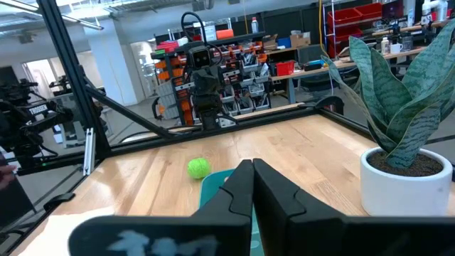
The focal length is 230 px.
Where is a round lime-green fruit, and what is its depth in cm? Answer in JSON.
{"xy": [197, 164], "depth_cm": 49.8}
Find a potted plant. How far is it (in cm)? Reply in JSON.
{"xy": [407, 105], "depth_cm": 24.9}
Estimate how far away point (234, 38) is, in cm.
220.1
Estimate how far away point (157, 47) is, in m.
2.693
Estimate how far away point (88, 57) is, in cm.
499.4
